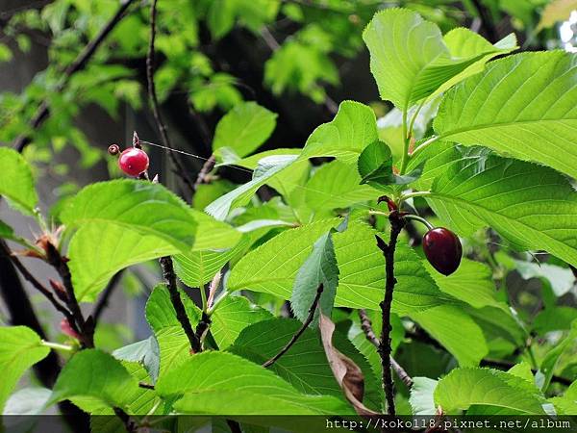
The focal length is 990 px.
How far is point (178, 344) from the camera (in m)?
0.321
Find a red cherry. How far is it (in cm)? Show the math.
Location: (442, 249)
Endpoints: (434, 228), (452, 272)
Apparent size = sqrt((452 - 434)^2 + (272 - 228)^2) = 48 px
Physical size ≈ 1.5 cm
Depth = focal length * physical size / apparent size = 990 * 1.5 / 48 = 30.9 cm
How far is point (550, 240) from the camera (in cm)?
30.6
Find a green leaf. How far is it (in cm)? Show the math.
Location: (350, 262)
Endpoints: (242, 258), (452, 298)
Apparent size = sqrt((452 - 242)^2 + (298 - 258)^2) = 214 px
Physical size ≈ 6.7 cm
Depth = focal length * physical size / apparent size = 990 * 6.7 / 214 = 31.0 cm
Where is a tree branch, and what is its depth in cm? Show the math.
Location: (387, 306)
Endpoints: (388, 414), (392, 212)
Apparent size = sqrt((392 - 388)^2 + (414 - 212)^2) = 202 px
Physical size ≈ 5.8 cm
Depth = focal length * physical size / apparent size = 990 * 5.8 / 202 = 28.4 cm
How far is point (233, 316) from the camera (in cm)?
32.4
